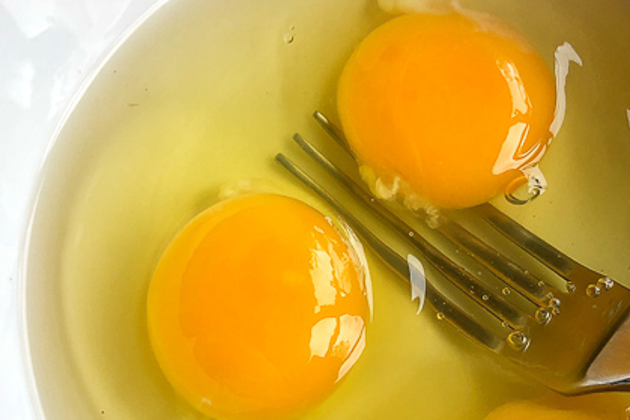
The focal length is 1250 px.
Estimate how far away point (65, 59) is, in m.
0.203
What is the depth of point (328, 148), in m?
0.211
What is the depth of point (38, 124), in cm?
20.3
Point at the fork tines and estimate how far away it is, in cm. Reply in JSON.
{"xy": [448, 252], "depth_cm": 20.8}
